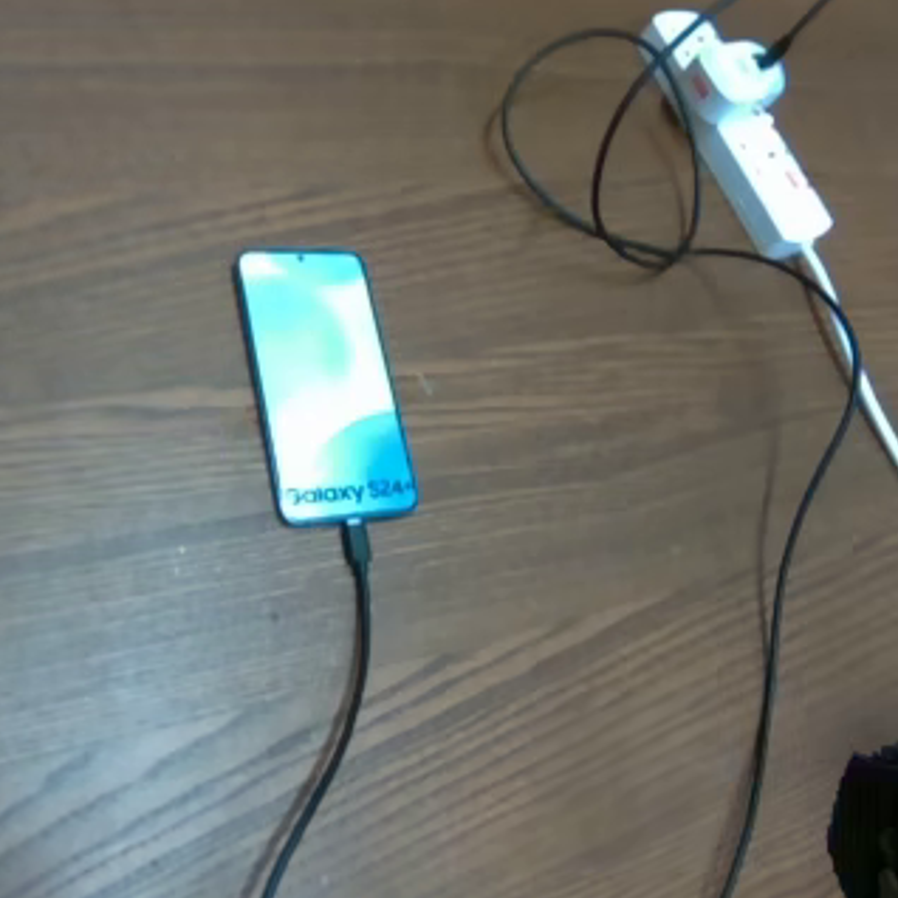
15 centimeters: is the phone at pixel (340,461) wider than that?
no
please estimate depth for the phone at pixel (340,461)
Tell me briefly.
Roughly 47.6 centimeters.
